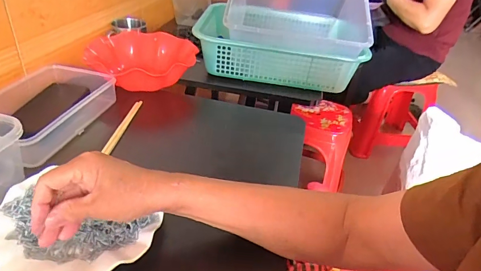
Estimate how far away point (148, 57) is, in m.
0.714
